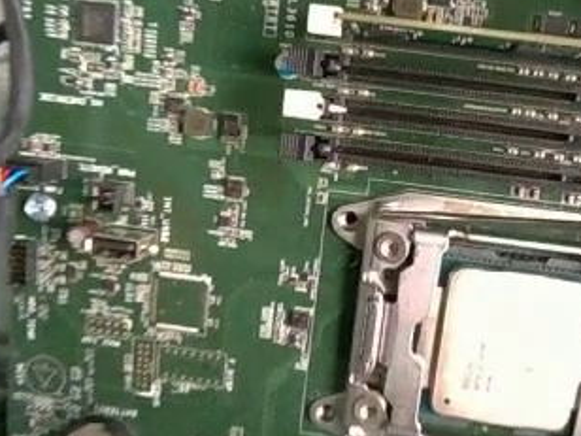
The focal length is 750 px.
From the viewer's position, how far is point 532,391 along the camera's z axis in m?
0.201

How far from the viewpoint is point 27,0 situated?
8.50 inches

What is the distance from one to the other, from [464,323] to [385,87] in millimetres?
67

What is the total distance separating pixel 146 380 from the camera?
0.739ft

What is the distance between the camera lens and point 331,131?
0.205 meters

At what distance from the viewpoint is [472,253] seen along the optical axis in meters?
0.202

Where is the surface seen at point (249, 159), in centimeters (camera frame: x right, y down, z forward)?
(-1.1, -1.6, 21.2)

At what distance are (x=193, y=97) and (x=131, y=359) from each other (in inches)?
3.14

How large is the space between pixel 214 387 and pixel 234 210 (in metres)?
0.054

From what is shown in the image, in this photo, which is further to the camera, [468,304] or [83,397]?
[83,397]

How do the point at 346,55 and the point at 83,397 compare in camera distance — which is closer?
the point at 346,55

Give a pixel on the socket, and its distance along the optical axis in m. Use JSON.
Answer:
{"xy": [366, 387], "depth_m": 0.209}

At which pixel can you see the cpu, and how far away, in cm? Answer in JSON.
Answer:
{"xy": [517, 353], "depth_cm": 20.0}

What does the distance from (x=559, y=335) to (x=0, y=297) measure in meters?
0.174

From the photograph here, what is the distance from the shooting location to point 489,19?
0.650ft

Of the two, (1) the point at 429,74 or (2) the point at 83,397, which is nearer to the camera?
(1) the point at 429,74

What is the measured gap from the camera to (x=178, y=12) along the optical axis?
210 mm

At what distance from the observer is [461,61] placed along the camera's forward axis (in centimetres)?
19.7

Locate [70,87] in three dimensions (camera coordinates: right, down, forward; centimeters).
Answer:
(-6.1, -3.6, 21.7)
